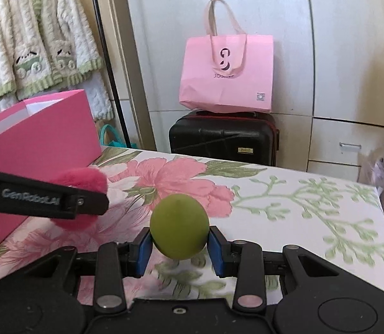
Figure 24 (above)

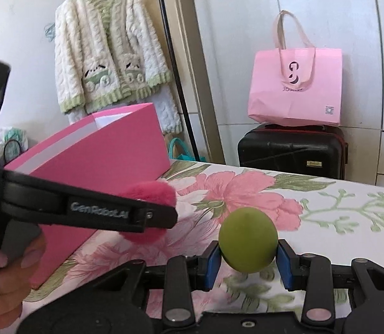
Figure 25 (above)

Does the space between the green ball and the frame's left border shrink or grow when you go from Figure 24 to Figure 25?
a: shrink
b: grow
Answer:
b
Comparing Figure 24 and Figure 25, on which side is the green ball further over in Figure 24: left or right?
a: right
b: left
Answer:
b
